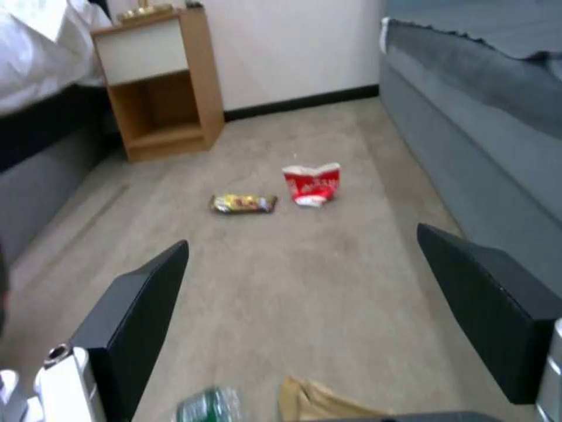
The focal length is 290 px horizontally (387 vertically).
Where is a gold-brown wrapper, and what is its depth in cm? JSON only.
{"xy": [243, 204], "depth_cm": 85.8}
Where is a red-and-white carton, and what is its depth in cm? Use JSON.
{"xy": [312, 183], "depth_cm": 80.9}
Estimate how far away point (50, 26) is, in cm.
91.0
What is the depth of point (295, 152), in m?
1.116
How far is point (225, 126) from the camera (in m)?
1.538
